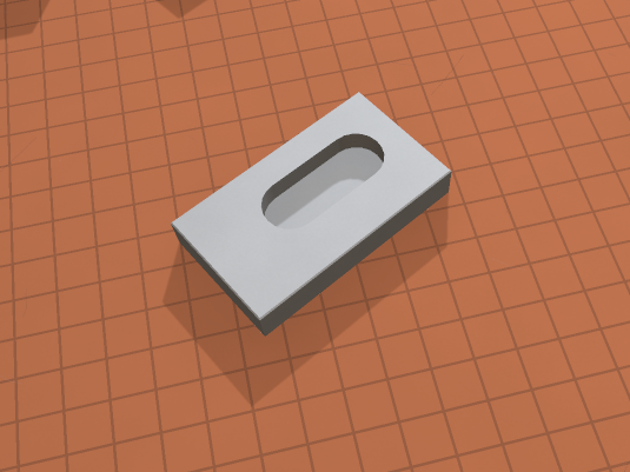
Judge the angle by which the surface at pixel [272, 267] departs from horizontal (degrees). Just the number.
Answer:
0
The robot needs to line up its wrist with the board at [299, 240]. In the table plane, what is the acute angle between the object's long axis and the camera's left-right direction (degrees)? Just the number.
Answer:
40
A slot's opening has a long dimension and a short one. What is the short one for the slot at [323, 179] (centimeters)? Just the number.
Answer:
2.1
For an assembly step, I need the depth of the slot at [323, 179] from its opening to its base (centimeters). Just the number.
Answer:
0.8
